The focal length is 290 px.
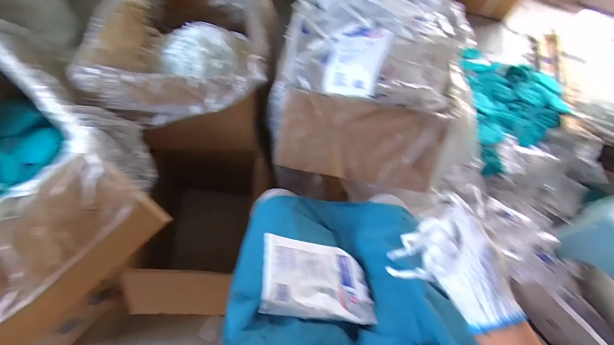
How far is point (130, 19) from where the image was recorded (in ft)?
2.874

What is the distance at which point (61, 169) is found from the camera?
19.15 inches

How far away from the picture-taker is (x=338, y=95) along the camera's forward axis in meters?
0.647

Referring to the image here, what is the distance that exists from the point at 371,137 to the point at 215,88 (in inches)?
15.11

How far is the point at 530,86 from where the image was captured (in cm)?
135.4

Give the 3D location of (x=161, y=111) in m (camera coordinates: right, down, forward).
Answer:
(-0.351, -0.148, 0.686)

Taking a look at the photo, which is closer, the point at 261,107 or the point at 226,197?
the point at 261,107

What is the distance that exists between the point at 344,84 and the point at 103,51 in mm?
662

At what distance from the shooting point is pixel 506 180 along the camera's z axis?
1103 mm

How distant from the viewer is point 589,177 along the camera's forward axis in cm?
126.3

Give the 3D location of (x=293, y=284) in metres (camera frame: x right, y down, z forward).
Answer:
(-0.021, 0.176, 0.449)

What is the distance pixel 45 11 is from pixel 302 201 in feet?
5.298

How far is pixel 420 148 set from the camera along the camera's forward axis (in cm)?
67.6

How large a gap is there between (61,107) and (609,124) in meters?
1.904

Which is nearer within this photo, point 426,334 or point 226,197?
point 426,334

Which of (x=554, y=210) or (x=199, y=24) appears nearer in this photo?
(x=199, y=24)

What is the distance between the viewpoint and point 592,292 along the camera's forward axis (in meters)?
1.114

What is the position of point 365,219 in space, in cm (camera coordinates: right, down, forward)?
(11.9, 9.5, 58.0)

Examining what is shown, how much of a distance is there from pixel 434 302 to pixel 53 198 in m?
0.637

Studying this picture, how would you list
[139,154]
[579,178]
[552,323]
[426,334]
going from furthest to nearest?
[579,178], [552,323], [139,154], [426,334]

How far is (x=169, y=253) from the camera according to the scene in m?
0.952

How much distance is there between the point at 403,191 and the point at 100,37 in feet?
2.988

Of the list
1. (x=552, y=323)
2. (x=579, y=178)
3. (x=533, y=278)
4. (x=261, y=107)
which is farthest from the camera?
(x=579, y=178)
